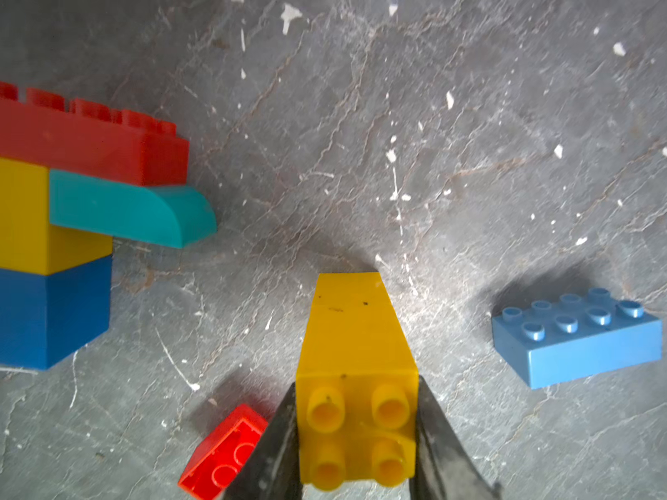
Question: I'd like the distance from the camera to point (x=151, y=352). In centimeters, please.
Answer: About 15.0 centimeters from the camera.

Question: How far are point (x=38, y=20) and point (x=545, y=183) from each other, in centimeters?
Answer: About 22.2 centimeters, straight-line.

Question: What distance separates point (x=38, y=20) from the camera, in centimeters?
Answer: Point (x=38, y=20) sits about 11.6 centimeters away.

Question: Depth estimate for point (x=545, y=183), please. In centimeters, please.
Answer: About 12.4 centimeters from the camera.

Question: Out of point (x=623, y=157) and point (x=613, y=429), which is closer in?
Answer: The nearer one is point (x=623, y=157).

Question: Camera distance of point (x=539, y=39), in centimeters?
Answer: It's 11.0 centimeters away.

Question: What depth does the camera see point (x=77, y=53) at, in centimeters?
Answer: About 11.8 centimeters.

